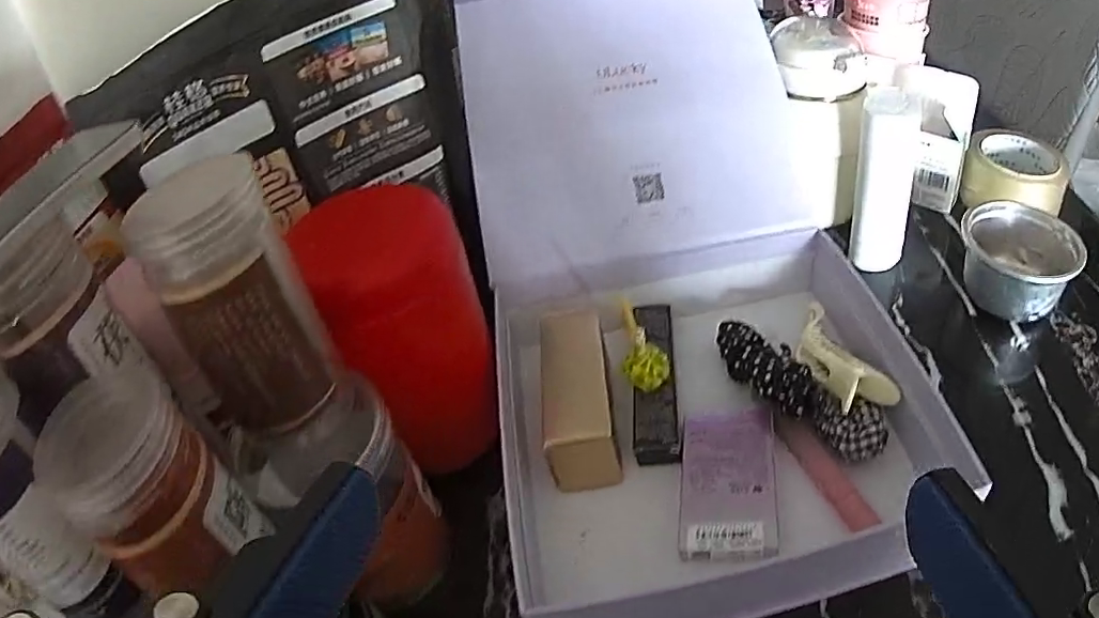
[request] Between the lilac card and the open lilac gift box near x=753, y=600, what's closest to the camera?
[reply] Looks like the open lilac gift box.
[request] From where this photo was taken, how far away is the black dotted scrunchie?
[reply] Depth: 359 mm.
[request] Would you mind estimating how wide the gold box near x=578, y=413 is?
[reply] I'd say 37 mm.
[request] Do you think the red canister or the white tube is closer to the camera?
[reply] The red canister is the nearer one.
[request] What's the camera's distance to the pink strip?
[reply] The camera is 328 mm from the pink strip.
